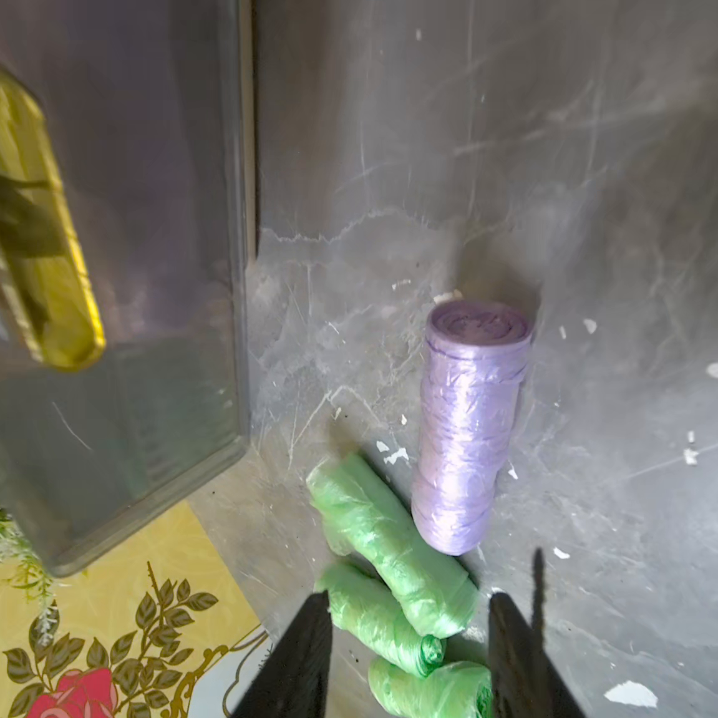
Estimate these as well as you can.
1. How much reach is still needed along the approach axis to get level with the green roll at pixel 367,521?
Approximately 4.4 inches.
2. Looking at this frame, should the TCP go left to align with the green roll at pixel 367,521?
Yes.
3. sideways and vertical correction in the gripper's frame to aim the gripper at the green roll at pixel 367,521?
Left by 0.7 inches; down by 3.3 inches.
